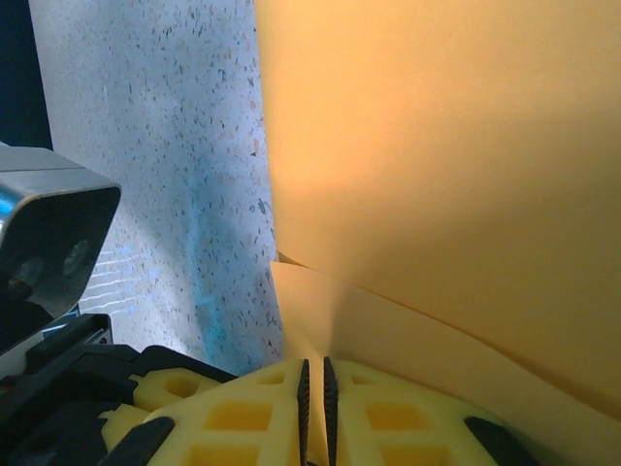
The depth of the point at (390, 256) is 0.079 m.
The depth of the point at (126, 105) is 0.212 m.
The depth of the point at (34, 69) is 0.492 m.
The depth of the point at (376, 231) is 0.080 m.
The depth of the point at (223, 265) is 0.145 m.
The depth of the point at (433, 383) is 0.074 m.
